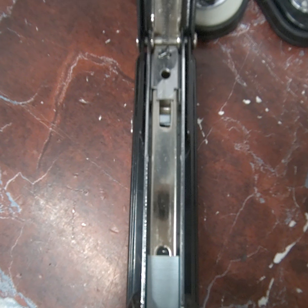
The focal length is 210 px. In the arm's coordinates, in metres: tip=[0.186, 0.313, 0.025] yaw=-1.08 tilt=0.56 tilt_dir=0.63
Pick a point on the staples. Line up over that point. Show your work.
Staples: pixel (163, 292)
Where the gripper would land: (159, 288)
Offset right in the image: about 0.005 m
Offset up in the image: about 0.011 m
Image right, in the arm's axes = (cos(yaw), sin(yaw)) = (cos(-1.08), sin(-1.08)) = (0.471, -0.882)
Image up, in the arm's axes = (-sin(yaw), cos(yaw)) = (0.882, 0.471)
Move = offset right * image right + offset up * image up = 0.005 * (0.471, -0.882) + 0.011 * (0.882, 0.471) = (0.012, 0.001) m
Goal = tip + move = (0.186, 0.313) + (0.012, 0.001) = (0.198, 0.314) m
Length of the move = sqrt(0.012^2 + 0.001^2) = 0.012 m
Already lined up (within 0.02 m)? 0.012 < 0.02, so yes
